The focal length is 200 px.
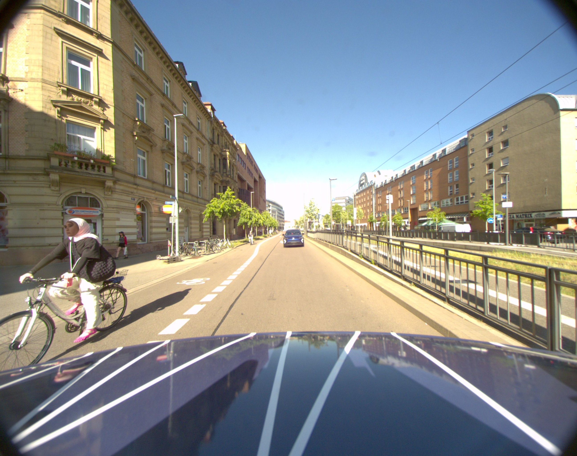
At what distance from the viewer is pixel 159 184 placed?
1587 cm

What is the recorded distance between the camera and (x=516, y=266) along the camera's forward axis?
7.69 meters

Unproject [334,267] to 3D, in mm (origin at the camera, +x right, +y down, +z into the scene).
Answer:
(1856, 1566, 8449)

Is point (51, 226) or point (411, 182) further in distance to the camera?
point (411, 182)

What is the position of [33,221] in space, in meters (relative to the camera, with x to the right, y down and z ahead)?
(-12.52, -0.44, 9.88)

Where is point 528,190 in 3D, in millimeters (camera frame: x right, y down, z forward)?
(33771, -5575, 28670)

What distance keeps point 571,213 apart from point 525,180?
642 cm

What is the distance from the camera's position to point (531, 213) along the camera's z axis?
28.4 metres

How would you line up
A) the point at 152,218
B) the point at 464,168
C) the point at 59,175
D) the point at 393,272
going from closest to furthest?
the point at 393,272 → the point at 59,175 → the point at 152,218 → the point at 464,168

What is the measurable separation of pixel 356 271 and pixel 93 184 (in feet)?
47.0

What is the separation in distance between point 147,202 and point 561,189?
45420mm

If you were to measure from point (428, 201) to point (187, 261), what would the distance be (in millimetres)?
57126

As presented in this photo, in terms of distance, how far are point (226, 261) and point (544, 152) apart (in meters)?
42.0

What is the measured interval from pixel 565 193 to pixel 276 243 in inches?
1432

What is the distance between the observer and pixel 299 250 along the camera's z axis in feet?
51.6

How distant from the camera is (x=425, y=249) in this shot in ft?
47.6

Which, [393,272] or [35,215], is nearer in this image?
[393,272]

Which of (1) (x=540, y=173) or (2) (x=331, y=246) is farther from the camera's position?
(1) (x=540, y=173)

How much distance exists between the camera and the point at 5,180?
966 centimetres

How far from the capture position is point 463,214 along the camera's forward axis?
4058cm

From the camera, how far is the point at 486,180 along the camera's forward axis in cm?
3475

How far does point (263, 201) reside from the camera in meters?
70.2

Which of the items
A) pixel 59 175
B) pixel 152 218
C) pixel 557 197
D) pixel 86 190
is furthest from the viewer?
pixel 557 197
